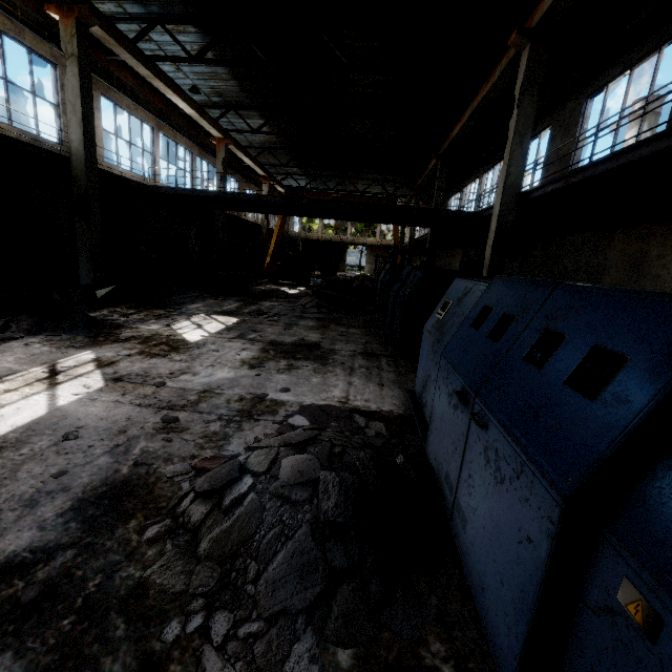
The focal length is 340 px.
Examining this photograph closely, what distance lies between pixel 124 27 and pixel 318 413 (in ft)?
55.7

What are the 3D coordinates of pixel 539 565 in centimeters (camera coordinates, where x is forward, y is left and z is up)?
(139, -84, -95)

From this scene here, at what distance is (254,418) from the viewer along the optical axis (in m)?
3.85

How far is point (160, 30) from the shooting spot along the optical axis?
1266cm

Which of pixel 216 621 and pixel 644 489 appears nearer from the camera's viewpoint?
pixel 644 489

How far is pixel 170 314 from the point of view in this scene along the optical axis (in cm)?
903

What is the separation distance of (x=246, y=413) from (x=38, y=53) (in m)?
15.5

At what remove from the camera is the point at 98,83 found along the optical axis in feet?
44.8

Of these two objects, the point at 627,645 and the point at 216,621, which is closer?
the point at 627,645

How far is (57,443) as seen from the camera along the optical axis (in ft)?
10.0

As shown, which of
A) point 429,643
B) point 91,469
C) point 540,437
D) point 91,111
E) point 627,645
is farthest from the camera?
point 91,111

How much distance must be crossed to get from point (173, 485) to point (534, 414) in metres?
2.61

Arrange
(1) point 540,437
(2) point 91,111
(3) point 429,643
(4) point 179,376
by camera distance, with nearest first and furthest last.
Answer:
(1) point 540,437
(3) point 429,643
(4) point 179,376
(2) point 91,111

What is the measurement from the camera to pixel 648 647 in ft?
3.24

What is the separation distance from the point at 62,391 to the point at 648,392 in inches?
209

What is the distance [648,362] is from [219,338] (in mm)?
6861

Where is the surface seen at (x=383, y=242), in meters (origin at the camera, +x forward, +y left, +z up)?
(47.44, -6.75, 13.27)

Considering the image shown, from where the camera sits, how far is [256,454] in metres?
2.59

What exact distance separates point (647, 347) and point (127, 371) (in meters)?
5.57

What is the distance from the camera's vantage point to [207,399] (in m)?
4.22

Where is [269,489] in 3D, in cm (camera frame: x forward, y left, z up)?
(225, 45, -103)

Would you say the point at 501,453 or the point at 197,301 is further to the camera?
the point at 197,301

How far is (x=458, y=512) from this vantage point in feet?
7.77
